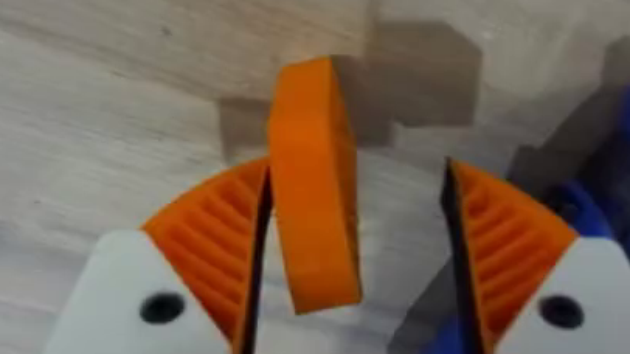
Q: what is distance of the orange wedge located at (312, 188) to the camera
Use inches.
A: 6.1 inches
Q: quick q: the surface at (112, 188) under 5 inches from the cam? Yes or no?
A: no
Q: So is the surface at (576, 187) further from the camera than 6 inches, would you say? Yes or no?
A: yes
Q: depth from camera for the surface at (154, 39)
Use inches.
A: 8.7 inches
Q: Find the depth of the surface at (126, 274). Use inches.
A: 5.2 inches
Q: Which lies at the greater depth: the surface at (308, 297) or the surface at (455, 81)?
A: the surface at (455, 81)
